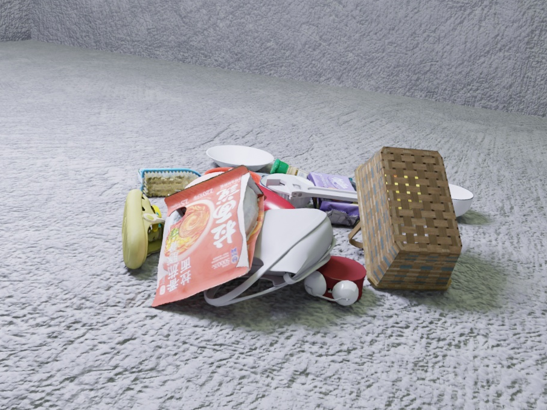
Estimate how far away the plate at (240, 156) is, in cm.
143.1
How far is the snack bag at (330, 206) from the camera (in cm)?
122.0
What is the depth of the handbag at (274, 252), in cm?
86.2
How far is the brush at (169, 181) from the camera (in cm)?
121.5
